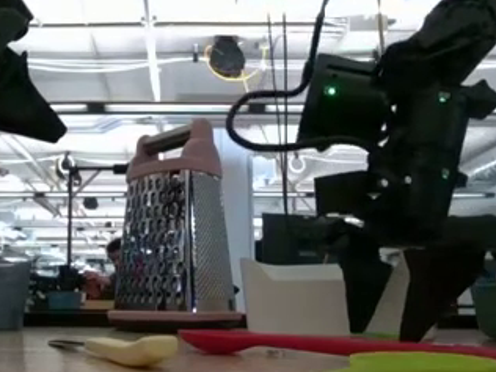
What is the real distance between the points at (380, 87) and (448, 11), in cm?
7.1
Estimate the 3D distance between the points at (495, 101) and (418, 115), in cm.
6.0
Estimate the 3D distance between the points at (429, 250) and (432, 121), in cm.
10.4
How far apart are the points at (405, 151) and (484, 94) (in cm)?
7.5
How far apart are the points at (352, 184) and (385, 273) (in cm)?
12.5
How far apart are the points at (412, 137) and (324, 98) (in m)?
0.074
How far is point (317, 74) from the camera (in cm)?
41.8
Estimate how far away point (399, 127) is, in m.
0.409
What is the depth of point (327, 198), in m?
0.384
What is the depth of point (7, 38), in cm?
39.2
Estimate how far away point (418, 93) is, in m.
0.403
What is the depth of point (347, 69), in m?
0.428
